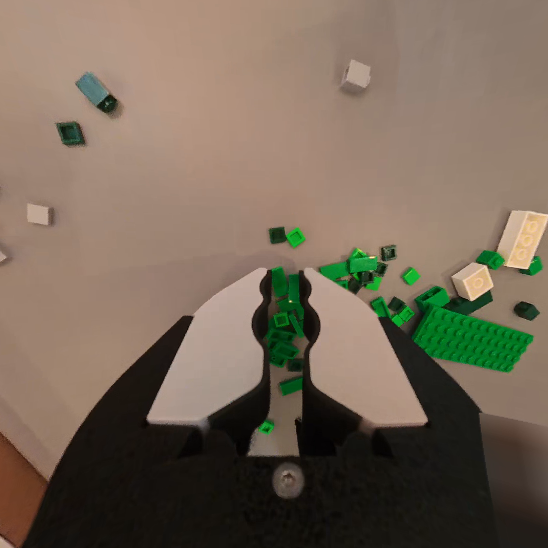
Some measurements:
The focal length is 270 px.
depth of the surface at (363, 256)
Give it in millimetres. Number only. 153
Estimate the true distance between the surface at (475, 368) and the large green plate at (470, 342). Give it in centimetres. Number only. 3.4
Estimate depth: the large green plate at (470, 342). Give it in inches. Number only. 6.7
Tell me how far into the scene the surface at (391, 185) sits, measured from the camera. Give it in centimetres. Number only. 14.8
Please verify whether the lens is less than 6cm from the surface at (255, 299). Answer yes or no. no
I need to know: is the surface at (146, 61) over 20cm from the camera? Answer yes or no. no
